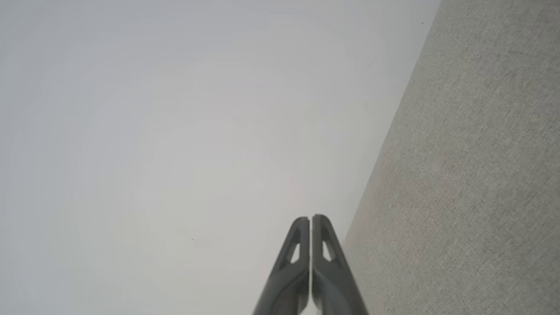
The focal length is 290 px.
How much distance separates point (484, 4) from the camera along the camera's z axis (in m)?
0.23

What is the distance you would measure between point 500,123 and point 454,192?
2.36 inches

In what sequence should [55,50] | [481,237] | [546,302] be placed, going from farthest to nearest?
[55,50]
[481,237]
[546,302]

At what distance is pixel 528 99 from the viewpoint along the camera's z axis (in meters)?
0.16

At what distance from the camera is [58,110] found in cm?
46.2

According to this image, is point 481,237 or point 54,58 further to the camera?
point 54,58

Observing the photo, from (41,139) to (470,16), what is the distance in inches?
23.77

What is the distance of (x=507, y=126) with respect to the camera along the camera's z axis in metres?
0.17

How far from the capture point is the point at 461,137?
217mm

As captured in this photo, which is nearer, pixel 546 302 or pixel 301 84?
pixel 546 302

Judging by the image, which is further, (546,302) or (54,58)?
(54,58)

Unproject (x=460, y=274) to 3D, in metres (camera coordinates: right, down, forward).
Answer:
(0.127, 0.082, 0.186)

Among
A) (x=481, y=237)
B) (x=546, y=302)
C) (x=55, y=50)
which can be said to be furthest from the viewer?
(x=55, y=50)

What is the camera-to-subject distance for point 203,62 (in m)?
0.47

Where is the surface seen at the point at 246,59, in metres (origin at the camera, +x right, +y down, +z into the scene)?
(-0.052, -0.155, 0.469)

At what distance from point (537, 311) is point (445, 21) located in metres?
0.28

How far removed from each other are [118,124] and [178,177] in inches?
4.93

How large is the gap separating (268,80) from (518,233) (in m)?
0.40

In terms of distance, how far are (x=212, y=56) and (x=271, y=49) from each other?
0.303 feet

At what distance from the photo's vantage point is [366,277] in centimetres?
34.1

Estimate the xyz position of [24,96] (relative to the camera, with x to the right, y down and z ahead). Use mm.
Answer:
(-382, -91, 454)

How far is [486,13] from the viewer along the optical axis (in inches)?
8.71

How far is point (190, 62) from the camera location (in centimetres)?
46.5
